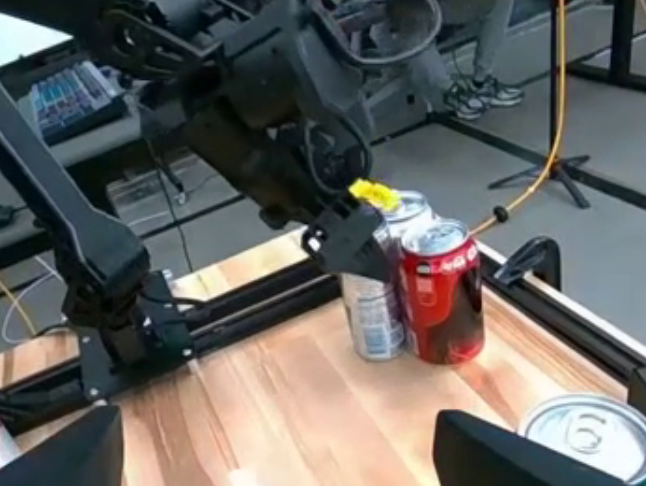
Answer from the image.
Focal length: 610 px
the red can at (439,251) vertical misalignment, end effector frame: 0.058 metres down
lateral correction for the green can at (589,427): right
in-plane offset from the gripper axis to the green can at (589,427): 0.143 metres to the right; 0.078 metres down
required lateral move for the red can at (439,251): right
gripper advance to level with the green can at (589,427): 0.136 metres
